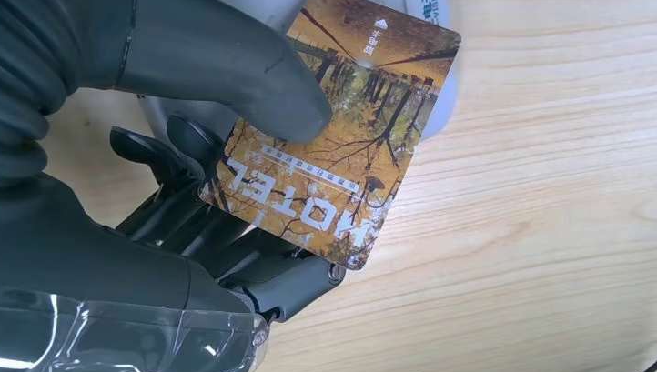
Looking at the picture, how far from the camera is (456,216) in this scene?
0.226 m

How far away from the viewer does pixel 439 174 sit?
21.4 centimetres

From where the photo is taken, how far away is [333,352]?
25.1 cm

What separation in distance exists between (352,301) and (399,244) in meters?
0.047

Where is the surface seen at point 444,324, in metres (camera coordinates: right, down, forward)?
(0.075, 0.090, 0.258)

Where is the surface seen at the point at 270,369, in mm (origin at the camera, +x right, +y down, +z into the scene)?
(-36, 116, 245)

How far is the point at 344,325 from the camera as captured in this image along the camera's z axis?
0.809 ft

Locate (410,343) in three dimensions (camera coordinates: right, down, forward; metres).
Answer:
(0.054, 0.104, 0.259)

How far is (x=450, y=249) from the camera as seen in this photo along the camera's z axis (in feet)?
0.770

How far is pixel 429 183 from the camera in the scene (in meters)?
0.216

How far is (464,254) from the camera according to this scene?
0.237m

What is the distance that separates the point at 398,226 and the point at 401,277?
0.036 m

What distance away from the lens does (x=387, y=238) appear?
0.746ft

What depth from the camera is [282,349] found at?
244mm
